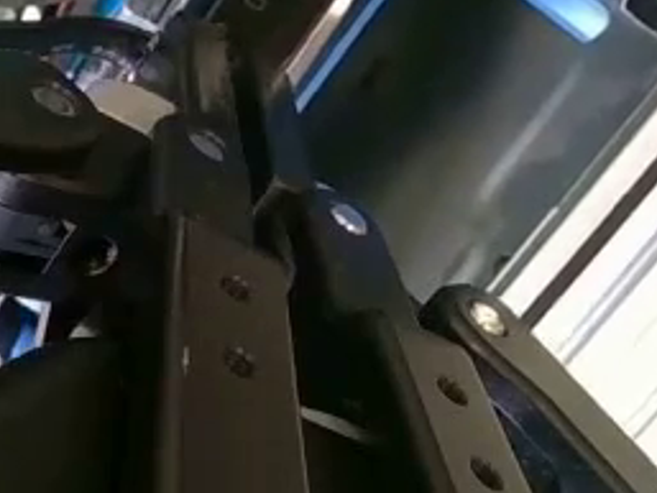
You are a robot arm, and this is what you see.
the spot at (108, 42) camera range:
14.2cm
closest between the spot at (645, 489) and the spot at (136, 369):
the spot at (136, 369)
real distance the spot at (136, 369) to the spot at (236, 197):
3.2cm
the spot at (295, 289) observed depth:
11.4cm
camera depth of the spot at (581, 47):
19.4cm
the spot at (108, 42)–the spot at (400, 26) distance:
16.9cm
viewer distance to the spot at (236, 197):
11.0cm
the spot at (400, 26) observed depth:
29.9cm
